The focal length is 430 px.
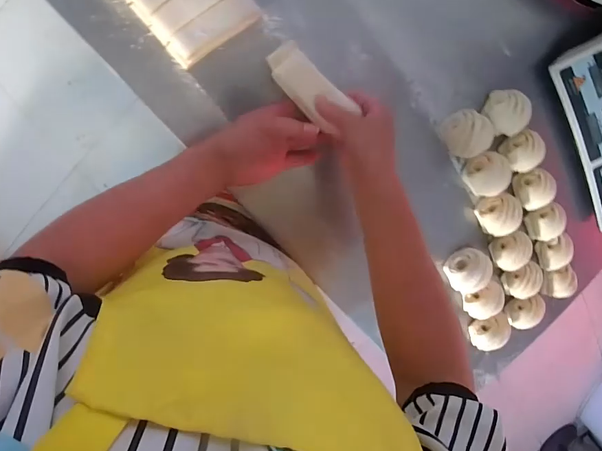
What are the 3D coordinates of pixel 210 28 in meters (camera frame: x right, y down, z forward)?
(-0.099, -0.222, 0.432)

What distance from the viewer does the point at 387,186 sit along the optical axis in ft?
1.317

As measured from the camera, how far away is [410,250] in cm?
38.8

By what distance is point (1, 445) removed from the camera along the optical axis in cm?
12.6

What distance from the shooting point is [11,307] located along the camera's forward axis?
217 mm

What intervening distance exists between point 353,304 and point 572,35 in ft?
1.876

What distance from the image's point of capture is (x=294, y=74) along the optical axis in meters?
0.447

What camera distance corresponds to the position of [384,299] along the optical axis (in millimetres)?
407

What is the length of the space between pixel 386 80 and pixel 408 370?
0.350m

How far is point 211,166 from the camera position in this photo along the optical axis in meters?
0.398

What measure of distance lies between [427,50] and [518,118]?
0.155 m

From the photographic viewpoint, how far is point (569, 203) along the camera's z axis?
2.187 ft

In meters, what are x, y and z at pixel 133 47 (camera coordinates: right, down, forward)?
(-0.200, -0.217, 0.451)

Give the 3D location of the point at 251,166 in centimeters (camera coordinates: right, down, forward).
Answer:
(-5.1, -6.1, 43.0)

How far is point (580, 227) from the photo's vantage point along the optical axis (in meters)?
0.682
